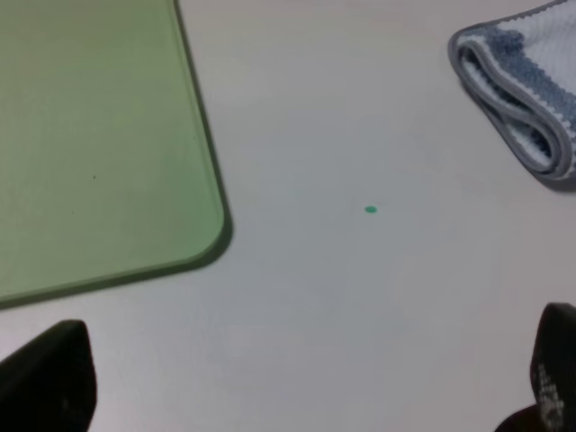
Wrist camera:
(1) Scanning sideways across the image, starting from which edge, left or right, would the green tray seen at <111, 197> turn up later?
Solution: Right
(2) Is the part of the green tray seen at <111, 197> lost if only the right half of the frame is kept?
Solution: Yes
